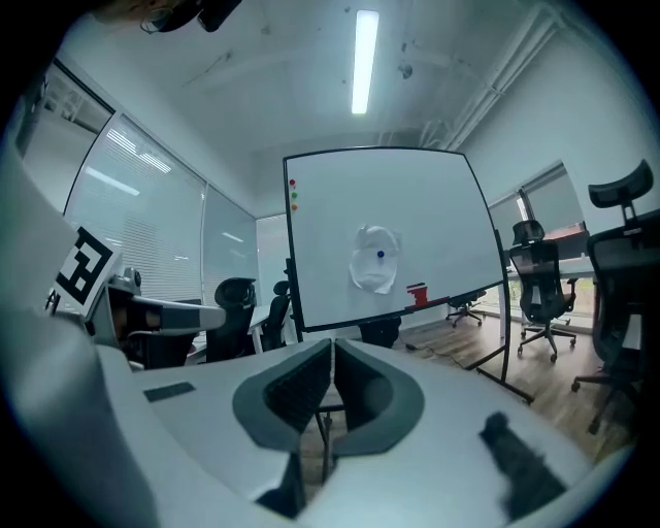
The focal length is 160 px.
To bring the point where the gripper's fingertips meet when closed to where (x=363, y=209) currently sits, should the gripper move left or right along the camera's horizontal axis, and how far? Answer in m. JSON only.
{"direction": "right", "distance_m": 0.153}

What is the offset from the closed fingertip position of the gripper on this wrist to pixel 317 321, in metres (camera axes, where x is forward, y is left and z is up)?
(0.543, 0.060, -0.197)

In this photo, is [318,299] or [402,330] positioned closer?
[318,299]

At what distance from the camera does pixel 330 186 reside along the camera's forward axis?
0.72 metres

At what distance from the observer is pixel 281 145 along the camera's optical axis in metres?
2.41

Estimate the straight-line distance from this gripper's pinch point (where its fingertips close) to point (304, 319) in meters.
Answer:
0.59

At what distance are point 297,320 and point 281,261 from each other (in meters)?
2.11

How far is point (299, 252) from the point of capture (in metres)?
0.69

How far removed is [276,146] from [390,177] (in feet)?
9.08

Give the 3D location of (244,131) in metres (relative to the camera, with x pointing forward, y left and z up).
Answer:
(1.908, 1.448, 2.186)

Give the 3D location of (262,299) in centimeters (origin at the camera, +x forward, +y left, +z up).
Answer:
(253.6, 121.8, -62.6)

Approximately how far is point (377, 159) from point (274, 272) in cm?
233.7

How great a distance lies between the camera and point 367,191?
718 millimetres

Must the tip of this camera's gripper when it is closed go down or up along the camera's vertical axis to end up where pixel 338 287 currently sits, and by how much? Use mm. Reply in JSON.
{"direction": "down", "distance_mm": 49}

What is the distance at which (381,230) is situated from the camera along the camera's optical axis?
27.05 inches

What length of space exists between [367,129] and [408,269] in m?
2.89

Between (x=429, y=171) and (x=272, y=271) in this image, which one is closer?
(x=429, y=171)

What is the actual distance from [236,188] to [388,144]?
290.9 cm

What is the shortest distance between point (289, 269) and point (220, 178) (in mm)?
2146

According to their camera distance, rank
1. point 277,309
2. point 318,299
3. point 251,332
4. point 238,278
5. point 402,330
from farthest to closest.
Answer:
point 402,330 → point 277,309 → point 251,332 → point 238,278 → point 318,299

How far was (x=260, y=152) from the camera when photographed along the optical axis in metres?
2.43

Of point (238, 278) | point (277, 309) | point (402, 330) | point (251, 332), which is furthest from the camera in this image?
point (402, 330)

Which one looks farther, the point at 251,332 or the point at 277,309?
the point at 277,309

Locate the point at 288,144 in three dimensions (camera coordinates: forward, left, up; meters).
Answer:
(2.415, 0.820, 2.199)

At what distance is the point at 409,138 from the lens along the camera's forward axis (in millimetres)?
2377

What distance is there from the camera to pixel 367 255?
67.8cm

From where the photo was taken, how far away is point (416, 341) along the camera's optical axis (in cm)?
188.7
